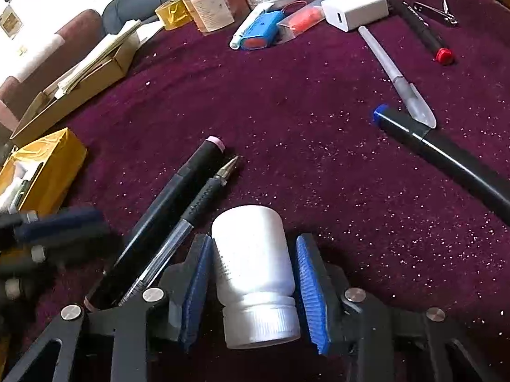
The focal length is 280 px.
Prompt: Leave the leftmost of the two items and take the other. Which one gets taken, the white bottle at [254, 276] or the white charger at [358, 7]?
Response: The white charger.

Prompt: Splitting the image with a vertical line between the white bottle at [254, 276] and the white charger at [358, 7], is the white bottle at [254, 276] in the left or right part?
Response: Left.

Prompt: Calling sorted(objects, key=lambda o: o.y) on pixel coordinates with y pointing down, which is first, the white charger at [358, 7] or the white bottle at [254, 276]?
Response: The white charger.

